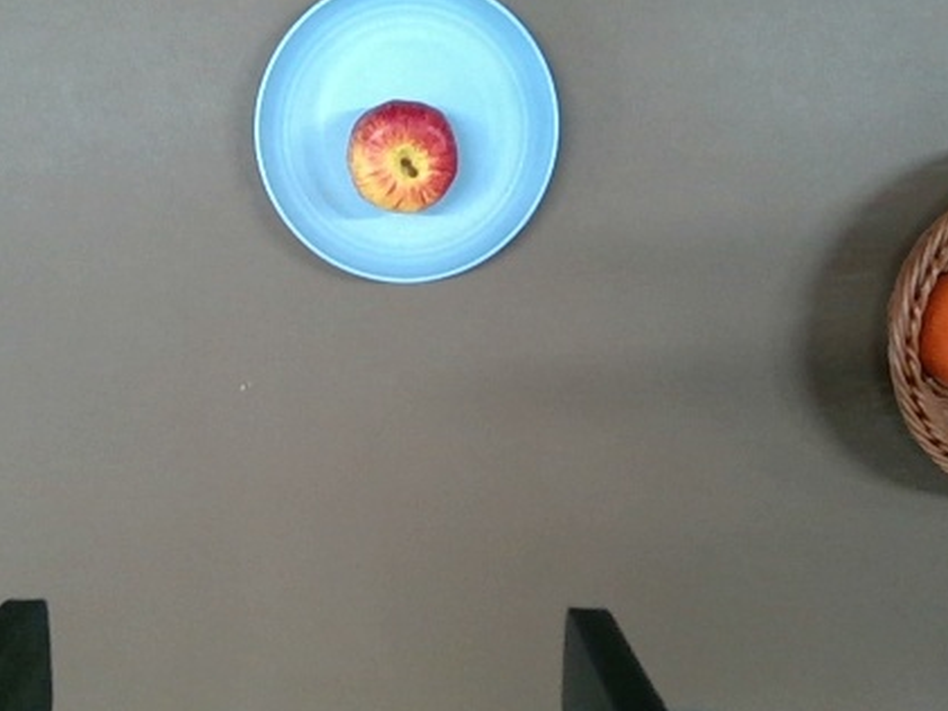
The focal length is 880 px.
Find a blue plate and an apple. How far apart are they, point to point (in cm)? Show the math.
Blue plate: at (428, 39), depth ≈ 57.5 cm
Apple: at (404, 140), depth ≈ 53.0 cm
Difference across the image ≈ 7.9 cm
Depth difference = 57.5 − 53.0 = 4.5 cm
Distance = √(difference across the image² + depth difference²) = √(7.9² + 4.5²) = 9.1 cm
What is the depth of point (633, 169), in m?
0.596
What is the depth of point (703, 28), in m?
0.576
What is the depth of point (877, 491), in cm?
63.7
